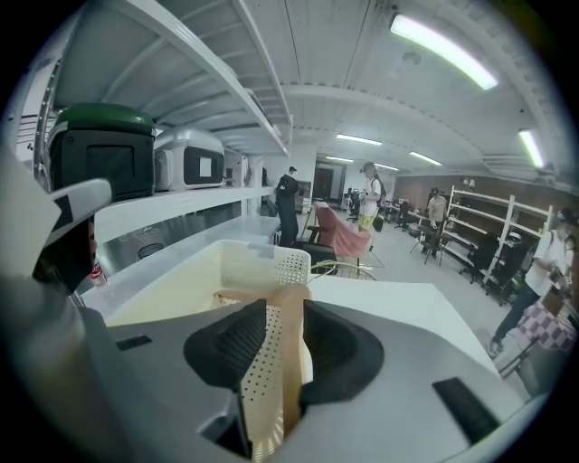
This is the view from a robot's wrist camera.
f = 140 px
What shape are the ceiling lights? Long and rectangular
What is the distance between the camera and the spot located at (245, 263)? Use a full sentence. The range from the camera to the spot located at (245, 263) is 35.2 cm.
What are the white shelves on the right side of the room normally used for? They are normally used for storing or displaying things.
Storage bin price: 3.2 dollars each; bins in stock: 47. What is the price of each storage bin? Each storage bin costs 3.2 dollars.
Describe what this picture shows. A fisheye view from a gripper holding something over a cream perforated plastic container, in a large room with shelves, chairs and several people standing around.
